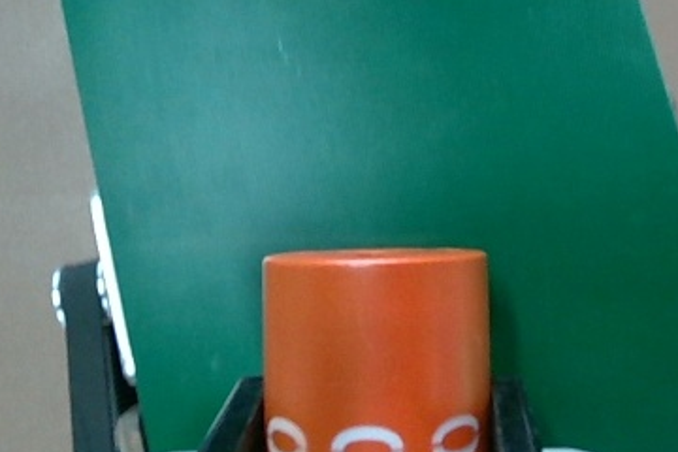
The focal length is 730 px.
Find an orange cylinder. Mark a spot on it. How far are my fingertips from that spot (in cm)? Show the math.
Where the fingertips would meet: pixel (382, 415), depth ≈ 16.4 cm
Orange cylinder: pixel (377, 379), depth ≈ 12.5 cm
Forward = object depth − fingertip depth = 12.5 − 16.4 = -3.9 cm
Right of the fingertips ≈ 0.2 cm
Down from the fingertips ≈ -2.1 cm
Straight-line distance = √(forward² + right² + down²) = √((-3.9)² + 0.2² + (-2.1)²) = 4.4 cm
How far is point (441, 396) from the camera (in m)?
0.128
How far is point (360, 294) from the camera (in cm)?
12.7
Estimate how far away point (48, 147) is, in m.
0.250
